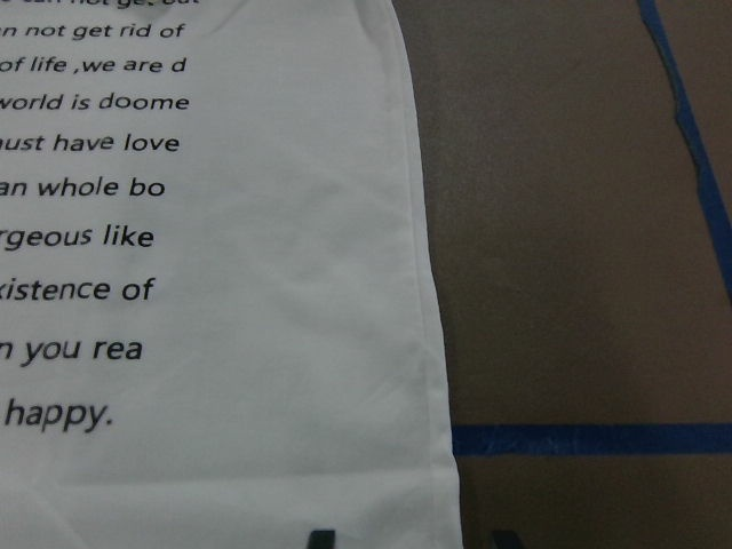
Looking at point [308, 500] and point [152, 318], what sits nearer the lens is point [308, 500].
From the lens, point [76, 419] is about 17.5 cm away.
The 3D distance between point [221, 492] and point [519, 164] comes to 17.1 cm.
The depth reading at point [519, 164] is 22.6 cm.
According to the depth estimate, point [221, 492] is 16.6 cm from the camera.
